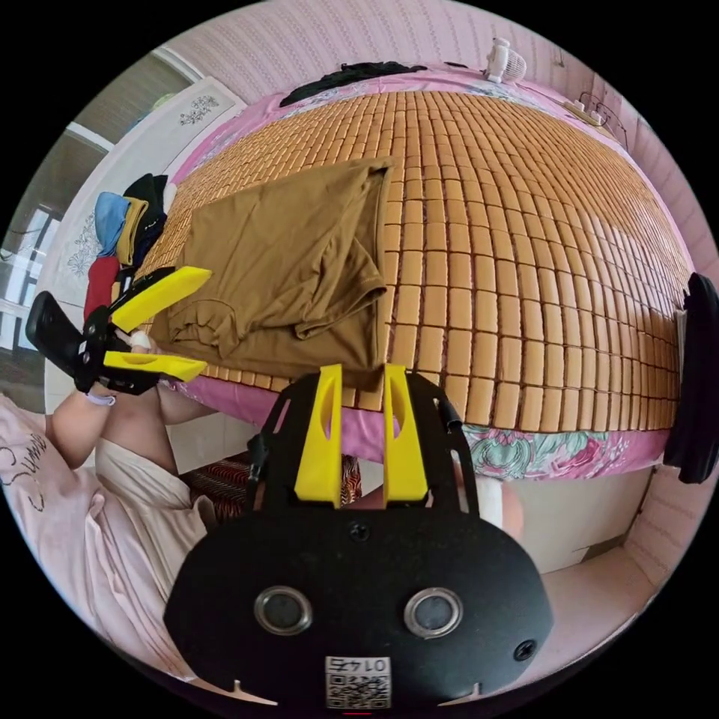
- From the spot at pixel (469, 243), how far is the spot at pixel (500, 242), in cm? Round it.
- My estimate is 4 cm.
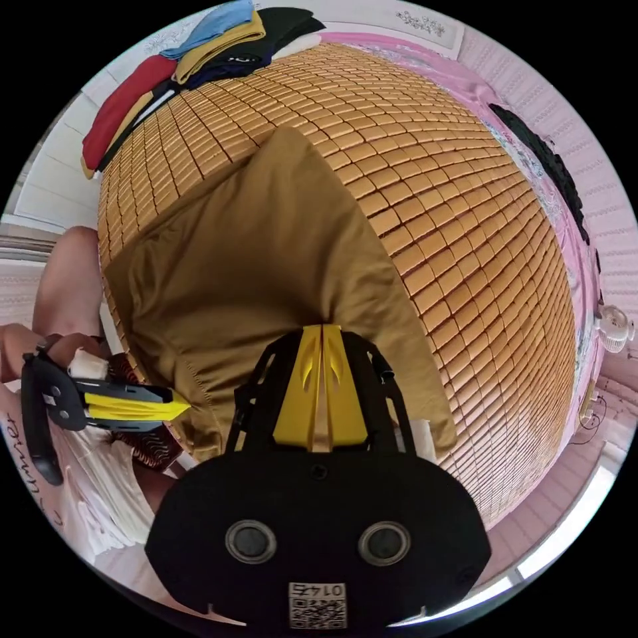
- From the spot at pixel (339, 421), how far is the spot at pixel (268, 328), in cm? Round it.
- My estimate is 11 cm.
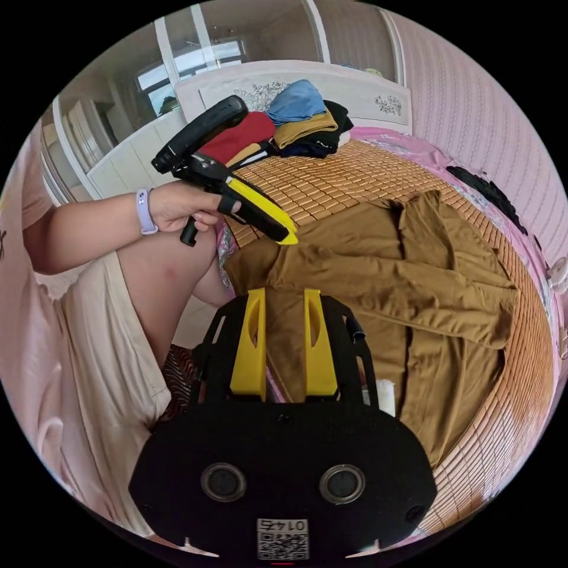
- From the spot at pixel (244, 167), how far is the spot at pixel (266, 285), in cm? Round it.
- My estimate is 59 cm.
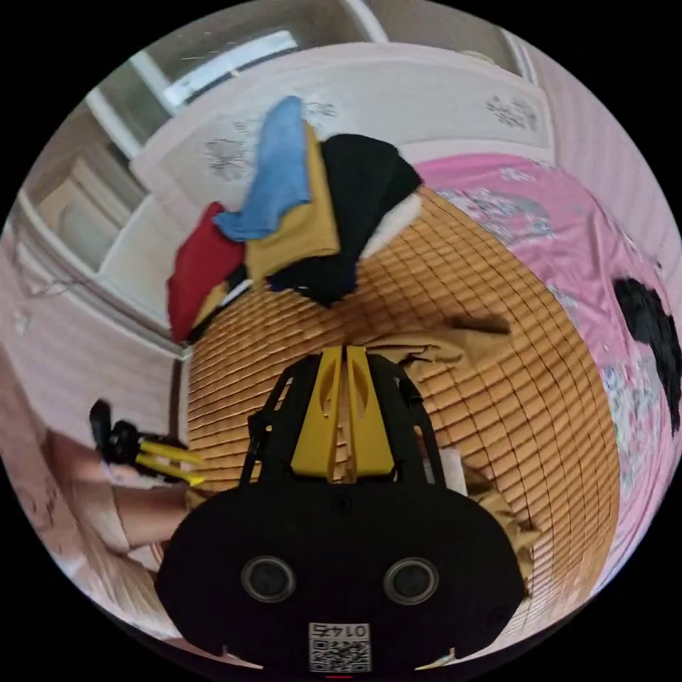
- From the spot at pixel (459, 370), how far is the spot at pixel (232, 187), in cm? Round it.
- My estimate is 84 cm.
